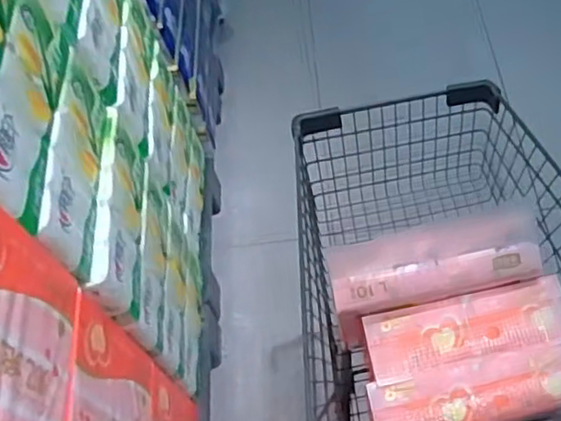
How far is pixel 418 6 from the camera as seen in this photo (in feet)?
8.774

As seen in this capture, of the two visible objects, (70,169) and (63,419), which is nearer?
(63,419)

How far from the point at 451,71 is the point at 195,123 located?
1.273 metres

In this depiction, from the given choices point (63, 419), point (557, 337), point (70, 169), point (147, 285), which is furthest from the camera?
point (147, 285)

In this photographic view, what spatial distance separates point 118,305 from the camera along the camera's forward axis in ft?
3.495

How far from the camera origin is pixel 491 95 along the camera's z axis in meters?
1.066

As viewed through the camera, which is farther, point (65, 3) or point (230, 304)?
point (230, 304)

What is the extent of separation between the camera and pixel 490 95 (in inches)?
41.99

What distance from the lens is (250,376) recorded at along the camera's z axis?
5.238ft

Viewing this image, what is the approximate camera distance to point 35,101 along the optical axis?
3.143 ft

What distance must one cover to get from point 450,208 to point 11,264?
738mm

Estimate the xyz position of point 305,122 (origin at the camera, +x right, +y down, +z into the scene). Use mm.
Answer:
(50, -146, 1091)

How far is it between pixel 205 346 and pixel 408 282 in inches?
32.94

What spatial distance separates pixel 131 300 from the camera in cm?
109.4

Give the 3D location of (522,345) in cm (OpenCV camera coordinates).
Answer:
(32.0, 17.7, 77.3)

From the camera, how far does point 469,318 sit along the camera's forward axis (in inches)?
31.87

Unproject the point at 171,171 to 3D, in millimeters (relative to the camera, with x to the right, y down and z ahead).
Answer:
(-222, -81, 1495)

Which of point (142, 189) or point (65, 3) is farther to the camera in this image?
point (142, 189)

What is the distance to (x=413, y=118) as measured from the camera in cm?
111.5

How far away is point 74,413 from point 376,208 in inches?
25.10

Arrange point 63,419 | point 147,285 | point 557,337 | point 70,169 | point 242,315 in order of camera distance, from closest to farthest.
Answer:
point 557,337 < point 63,419 < point 70,169 < point 147,285 < point 242,315

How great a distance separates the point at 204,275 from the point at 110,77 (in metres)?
0.579

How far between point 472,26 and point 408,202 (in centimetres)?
153.9
